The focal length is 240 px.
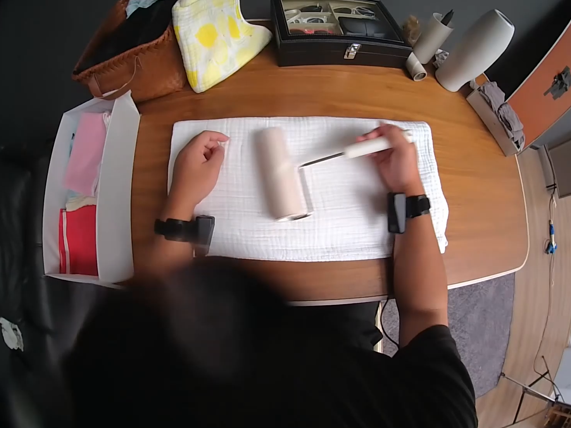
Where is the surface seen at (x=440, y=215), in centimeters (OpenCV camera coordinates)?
(31.5, 0.5, 41.4)

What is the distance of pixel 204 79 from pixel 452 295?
1497mm

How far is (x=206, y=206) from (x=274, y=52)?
0.413m

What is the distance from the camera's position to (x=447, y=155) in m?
0.447

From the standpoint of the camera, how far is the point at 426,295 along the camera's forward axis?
338mm

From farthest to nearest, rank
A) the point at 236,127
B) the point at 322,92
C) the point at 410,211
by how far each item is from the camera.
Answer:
the point at 322,92 > the point at 236,127 > the point at 410,211

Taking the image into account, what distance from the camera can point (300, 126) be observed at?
1.435 feet

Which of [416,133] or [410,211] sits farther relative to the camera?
[416,133]

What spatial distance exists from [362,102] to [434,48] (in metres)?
0.315

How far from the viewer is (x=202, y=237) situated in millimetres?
376

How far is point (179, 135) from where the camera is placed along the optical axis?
41.6cm

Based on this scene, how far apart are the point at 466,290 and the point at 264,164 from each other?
1.407 m

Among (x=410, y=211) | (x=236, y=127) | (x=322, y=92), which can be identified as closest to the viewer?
(x=410, y=211)

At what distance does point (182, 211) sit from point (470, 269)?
2.001 feet

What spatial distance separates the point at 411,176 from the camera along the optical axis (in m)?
0.354

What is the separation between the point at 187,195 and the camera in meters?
0.358

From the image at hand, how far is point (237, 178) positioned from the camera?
42.2 centimetres

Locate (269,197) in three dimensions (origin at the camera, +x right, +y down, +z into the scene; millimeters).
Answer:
(-28, -28, 401)

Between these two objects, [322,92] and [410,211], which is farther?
[322,92]

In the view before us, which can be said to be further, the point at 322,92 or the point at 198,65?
the point at 322,92

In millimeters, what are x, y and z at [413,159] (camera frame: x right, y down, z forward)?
(210, -89, 346)

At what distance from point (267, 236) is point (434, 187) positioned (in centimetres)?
34.4

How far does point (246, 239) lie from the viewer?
40.7 centimetres
